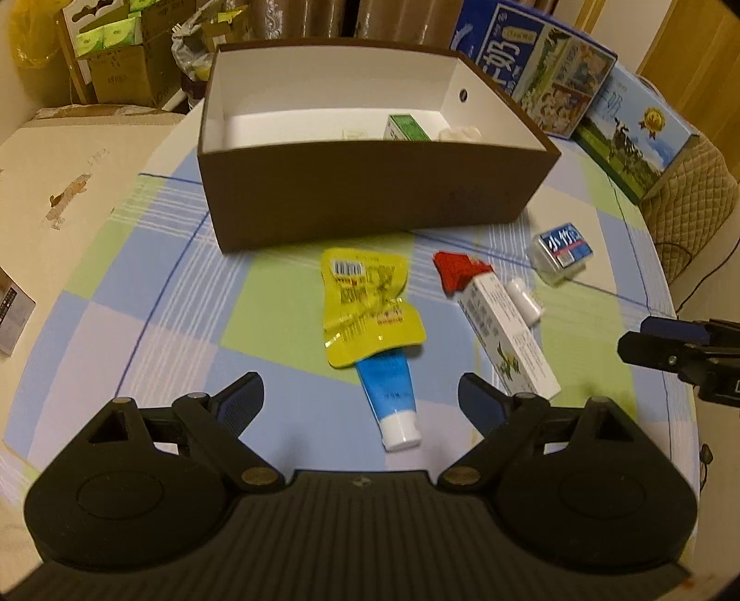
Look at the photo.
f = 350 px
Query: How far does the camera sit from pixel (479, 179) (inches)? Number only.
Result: 12.2
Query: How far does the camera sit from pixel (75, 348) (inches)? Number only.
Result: 9.1
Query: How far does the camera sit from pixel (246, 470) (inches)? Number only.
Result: 2.4
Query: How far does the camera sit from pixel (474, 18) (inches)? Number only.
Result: 14.7
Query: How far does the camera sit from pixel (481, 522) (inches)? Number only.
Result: 1.8
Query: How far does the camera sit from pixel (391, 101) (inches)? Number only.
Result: 18.5
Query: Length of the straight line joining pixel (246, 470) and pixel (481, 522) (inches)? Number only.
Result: 1.8
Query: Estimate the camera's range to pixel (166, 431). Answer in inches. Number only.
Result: 3.3
